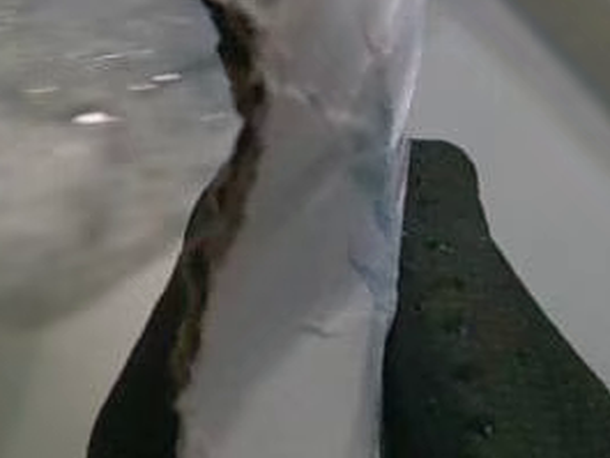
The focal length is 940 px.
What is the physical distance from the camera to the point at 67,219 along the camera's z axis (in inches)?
6.67

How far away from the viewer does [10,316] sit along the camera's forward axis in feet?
0.512

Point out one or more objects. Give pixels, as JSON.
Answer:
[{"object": "torn white paper scrap", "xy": [330, 176]}]

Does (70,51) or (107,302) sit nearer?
(107,302)

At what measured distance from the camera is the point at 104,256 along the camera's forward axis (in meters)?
0.166

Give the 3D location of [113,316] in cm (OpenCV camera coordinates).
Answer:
(-3.3, 1.5, 16.0)

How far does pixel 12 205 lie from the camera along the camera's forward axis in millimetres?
169

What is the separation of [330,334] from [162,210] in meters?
0.114

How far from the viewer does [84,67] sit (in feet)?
0.626

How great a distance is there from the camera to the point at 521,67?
0.723 ft

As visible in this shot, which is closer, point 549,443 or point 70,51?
point 549,443

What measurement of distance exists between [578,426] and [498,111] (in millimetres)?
153

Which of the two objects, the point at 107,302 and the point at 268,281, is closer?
the point at 268,281

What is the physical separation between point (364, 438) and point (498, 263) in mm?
18

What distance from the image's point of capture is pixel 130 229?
0.559 feet

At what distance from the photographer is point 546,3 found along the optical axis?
0.235 meters

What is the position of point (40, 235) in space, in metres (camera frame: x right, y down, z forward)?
(-0.048, 0.001, 0.166)
